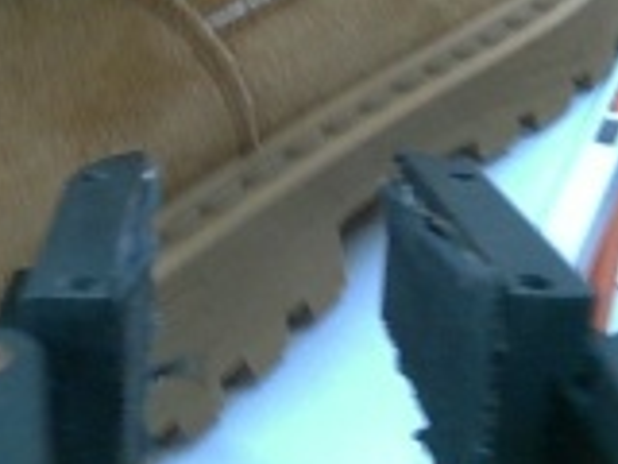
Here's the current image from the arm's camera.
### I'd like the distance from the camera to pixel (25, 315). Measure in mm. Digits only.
71

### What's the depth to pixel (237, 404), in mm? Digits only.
157

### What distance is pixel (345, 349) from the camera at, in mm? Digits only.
163

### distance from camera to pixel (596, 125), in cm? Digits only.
19.9

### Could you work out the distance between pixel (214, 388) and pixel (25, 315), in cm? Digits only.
8.7

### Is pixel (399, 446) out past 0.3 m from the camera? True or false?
false

